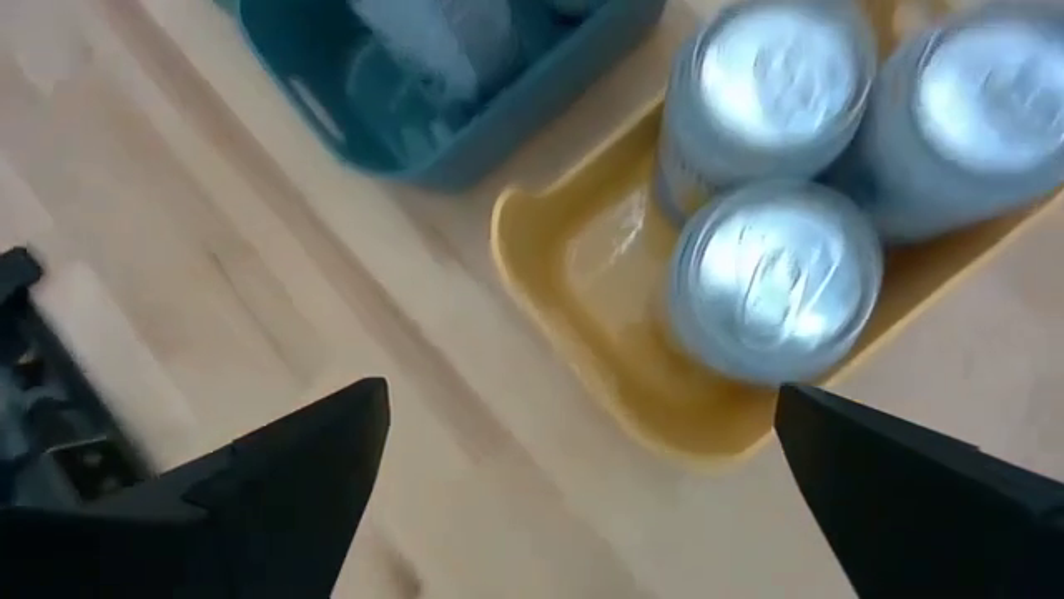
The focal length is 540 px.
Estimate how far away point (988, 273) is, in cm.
26.6
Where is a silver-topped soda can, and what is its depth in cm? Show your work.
Pixel: (777, 258)
Edges: (741, 378), (806, 184)
Span in the image = sqrt((806 - 741)^2 + (378 - 184)^2) = 205 px
Physical span: about 6.4 cm
Distance = focal length * physical span / span in the image = 540 * 6.4 / 205 = 16.9 cm
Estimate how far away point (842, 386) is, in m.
0.27
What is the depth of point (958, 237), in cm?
21.8
